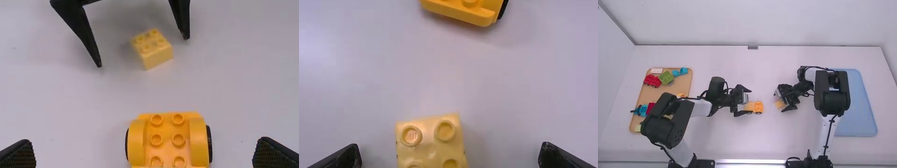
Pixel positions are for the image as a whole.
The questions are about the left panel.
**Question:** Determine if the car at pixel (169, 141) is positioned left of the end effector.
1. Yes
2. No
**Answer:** 2

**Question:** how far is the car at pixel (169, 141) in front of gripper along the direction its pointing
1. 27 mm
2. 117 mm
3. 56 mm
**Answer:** 3

